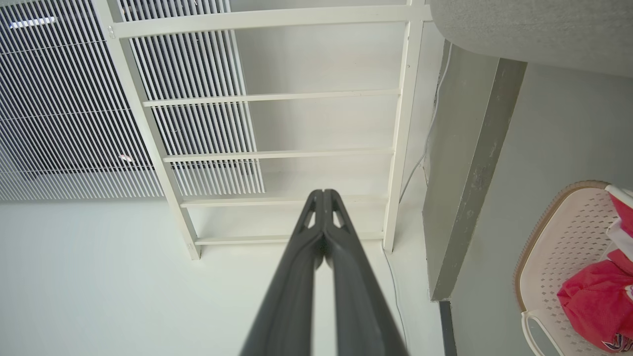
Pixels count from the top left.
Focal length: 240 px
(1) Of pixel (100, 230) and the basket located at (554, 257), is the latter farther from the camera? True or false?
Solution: false
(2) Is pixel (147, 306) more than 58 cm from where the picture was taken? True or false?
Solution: true
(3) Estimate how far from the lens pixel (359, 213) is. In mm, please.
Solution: 1087 mm
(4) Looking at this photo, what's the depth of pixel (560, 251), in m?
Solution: 0.40 m
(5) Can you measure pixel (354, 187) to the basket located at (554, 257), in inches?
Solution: 31 in
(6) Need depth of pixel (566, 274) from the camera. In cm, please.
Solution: 42 cm
